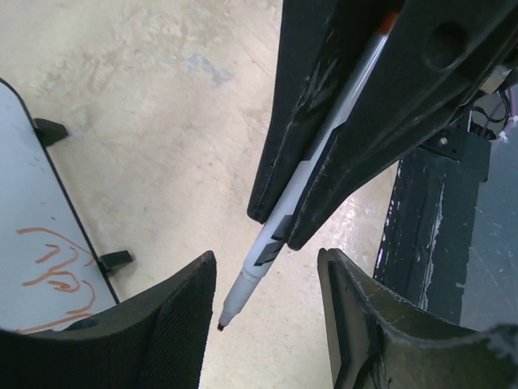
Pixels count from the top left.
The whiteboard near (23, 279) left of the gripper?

yes

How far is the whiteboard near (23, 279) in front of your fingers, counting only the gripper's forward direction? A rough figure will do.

3cm

